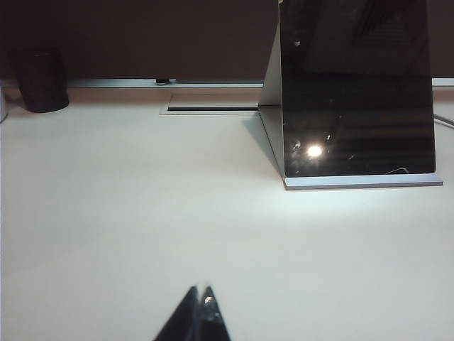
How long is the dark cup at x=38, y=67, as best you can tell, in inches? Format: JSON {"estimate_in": 3.9}
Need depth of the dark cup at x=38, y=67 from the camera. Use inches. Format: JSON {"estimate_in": 20.0}
